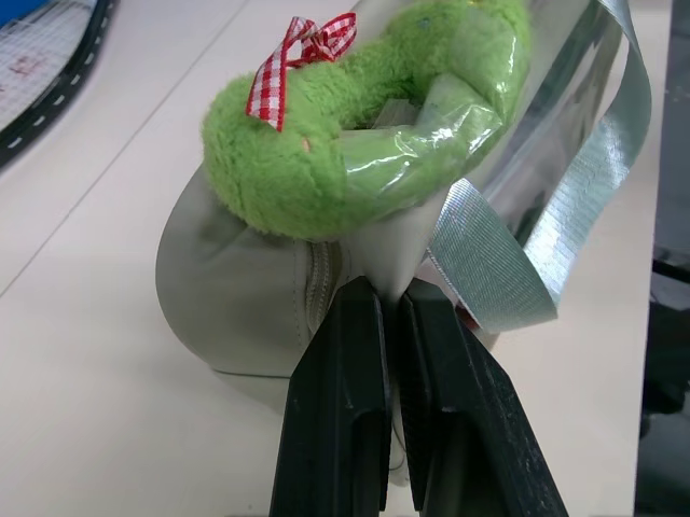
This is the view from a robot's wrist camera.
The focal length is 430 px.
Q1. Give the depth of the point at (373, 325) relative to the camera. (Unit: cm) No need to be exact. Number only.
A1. 7

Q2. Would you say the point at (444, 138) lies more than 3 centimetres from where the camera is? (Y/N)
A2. Y.

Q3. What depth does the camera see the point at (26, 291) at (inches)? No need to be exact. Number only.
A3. 11

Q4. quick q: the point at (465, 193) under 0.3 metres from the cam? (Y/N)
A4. Y.

